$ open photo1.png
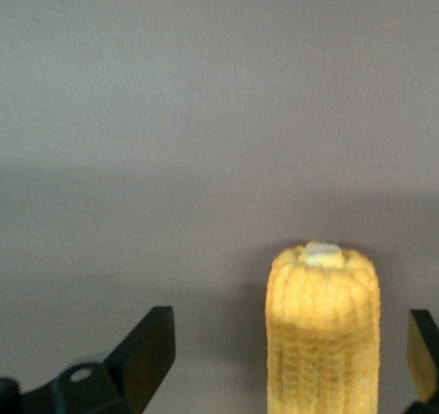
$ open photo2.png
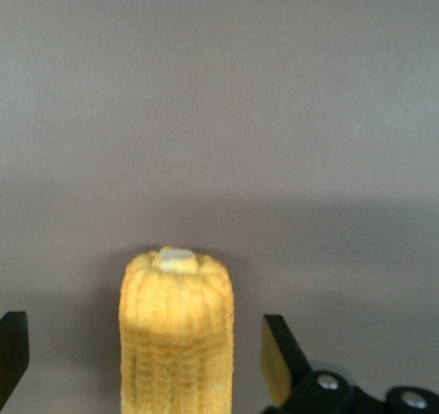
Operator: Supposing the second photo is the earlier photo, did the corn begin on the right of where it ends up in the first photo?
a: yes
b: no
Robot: b
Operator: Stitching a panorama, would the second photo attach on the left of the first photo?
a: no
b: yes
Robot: a
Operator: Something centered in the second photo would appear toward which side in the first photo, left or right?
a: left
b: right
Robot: b
